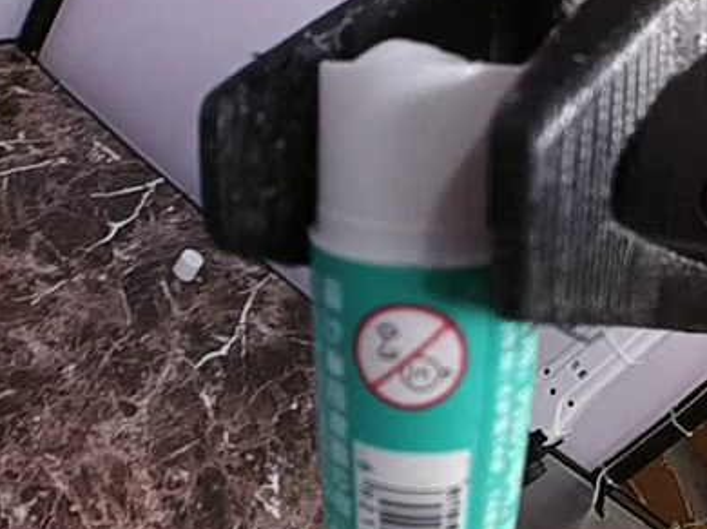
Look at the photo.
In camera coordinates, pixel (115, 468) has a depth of 42.0 cm.
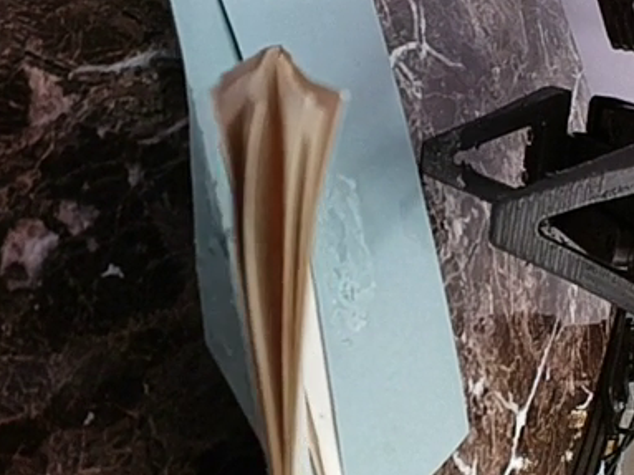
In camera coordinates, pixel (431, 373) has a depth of 22.8 cm.
